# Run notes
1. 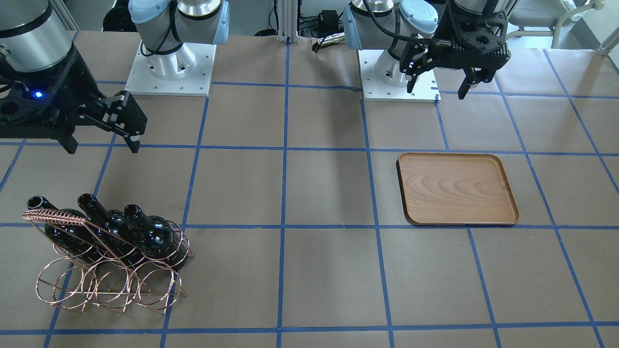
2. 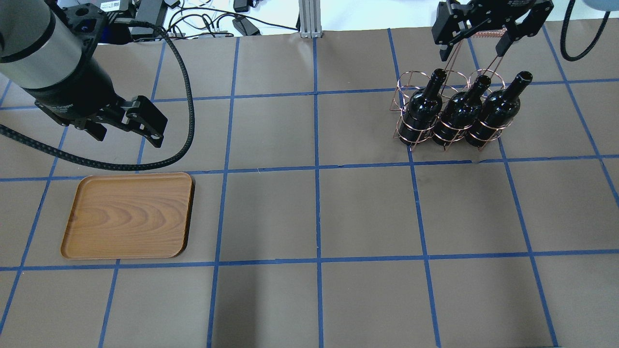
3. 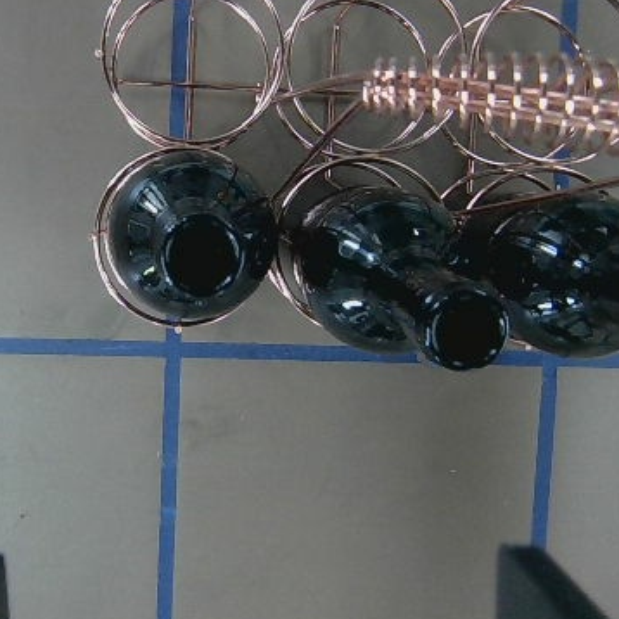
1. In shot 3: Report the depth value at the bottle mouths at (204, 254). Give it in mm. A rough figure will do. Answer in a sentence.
Measured from the camera, the bottle mouths at (204, 254) are 244 millimetres away.
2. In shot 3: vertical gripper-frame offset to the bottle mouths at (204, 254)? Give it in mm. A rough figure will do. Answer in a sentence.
On the wrist cam picture, the bottle mouths at (204, 254) are away from where the fingers aim, vertically, by 56 millimetres up.
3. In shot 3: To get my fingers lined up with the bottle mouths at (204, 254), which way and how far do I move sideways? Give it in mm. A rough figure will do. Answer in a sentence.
To line the gripper up with the bottle mouths at (204, 254), it needs to move 7 millimetres to the left.
